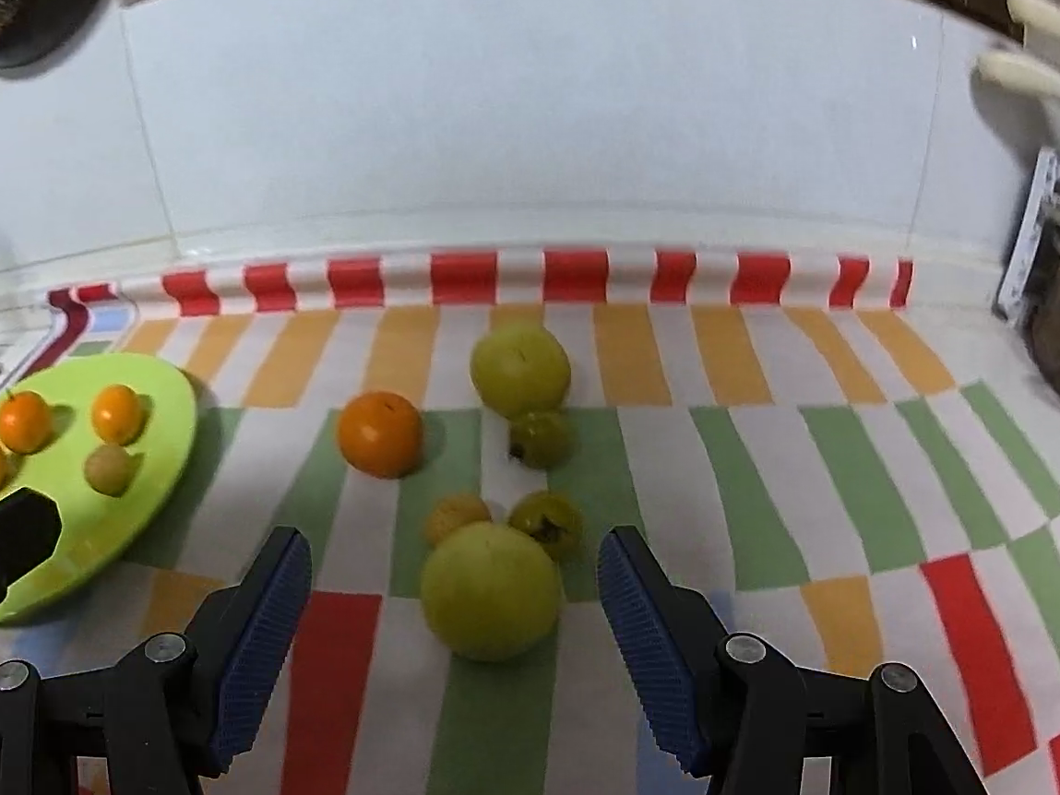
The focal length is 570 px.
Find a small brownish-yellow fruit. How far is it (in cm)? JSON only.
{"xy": [463, 507], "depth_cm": 22.2}
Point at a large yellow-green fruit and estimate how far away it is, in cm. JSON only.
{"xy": [489, 587], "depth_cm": 17.5}
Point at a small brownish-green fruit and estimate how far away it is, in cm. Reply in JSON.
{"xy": [545, 516], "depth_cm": 21.3}
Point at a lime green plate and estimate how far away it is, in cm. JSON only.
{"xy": [100, 524], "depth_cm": 23.6}
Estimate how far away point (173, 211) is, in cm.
38.7
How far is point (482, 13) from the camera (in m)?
0.291
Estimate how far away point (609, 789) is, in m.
0.145
